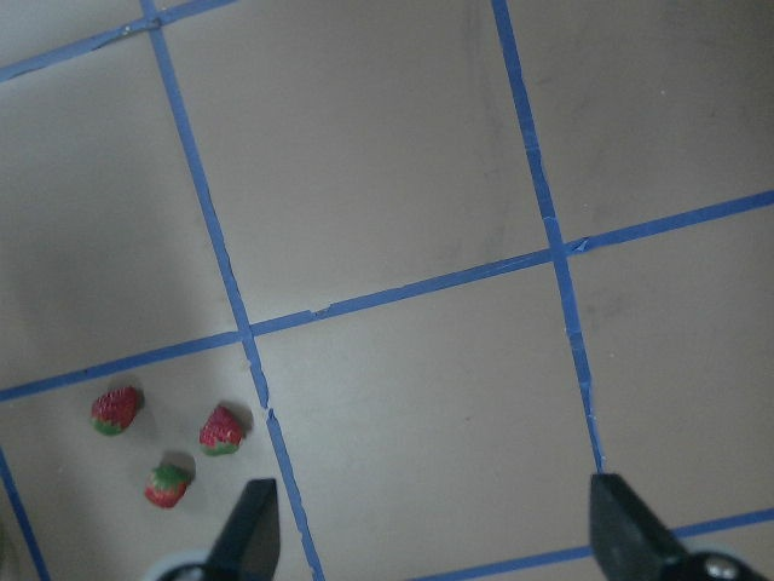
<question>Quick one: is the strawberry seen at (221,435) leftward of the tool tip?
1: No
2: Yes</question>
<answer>2</answer>
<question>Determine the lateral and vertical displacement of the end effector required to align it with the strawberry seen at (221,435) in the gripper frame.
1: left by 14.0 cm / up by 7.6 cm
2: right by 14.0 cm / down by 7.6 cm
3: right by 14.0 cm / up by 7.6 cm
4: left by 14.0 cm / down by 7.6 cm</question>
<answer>4</answer>
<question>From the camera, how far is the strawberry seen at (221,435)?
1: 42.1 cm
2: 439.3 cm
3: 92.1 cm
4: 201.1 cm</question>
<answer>1</answer>
